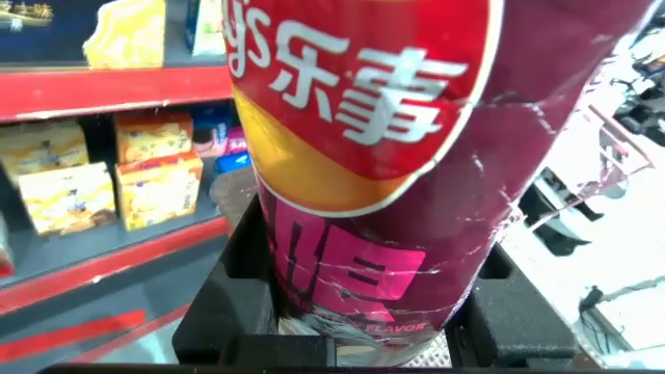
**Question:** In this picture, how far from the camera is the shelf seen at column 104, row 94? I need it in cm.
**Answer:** From the lens, the shelf seen at column 104, row 94 is about 37.1 centimeters away.

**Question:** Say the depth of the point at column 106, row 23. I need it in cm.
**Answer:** From the viewpoint of this photo, the point at column 106, row 23 is 33.1 centimeters away.

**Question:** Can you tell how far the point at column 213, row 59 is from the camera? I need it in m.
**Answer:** From where the picture was taken, the point at column 213, row 59 is about 0.441 meters away.

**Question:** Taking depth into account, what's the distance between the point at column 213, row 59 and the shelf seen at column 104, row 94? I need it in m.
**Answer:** The real-world distance between the point at column 213, row 59 and the shelf seen at column 104, row 94 is approximately 0.133 meters.

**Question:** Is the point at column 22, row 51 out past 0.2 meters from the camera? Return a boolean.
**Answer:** true

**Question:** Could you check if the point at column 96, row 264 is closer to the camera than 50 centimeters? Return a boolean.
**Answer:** false

